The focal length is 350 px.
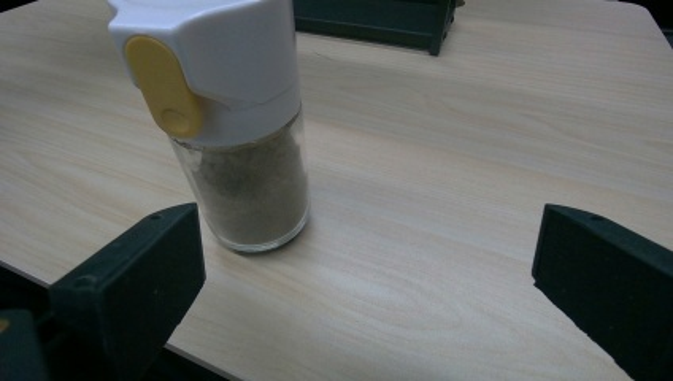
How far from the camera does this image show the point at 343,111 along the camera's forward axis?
0.282 meters

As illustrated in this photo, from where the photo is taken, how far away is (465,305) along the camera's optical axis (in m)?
0.165

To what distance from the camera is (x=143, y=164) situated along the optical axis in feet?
0.823

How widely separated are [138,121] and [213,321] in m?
0.210

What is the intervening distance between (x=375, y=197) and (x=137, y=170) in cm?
17.1

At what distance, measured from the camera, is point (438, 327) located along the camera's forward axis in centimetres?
15.8

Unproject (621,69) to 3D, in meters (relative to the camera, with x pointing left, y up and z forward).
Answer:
(-0.271, 0.115, 0.325)

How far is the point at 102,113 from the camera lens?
0.990ft

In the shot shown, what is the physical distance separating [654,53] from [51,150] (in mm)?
557

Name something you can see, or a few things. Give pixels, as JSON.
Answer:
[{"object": "spice shaker", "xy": [230, 134]}]

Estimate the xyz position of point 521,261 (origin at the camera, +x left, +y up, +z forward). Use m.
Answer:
(-0.098, -0.037, 0.181)

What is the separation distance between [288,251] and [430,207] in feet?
0.292

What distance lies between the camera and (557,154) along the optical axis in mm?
240

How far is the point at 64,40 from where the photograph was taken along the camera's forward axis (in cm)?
41.4

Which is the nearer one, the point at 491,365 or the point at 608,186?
the point at 491,365

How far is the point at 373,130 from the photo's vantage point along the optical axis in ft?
0.862

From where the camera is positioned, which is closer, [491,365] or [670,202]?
[491,365]

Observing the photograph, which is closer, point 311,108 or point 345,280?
point 345,280
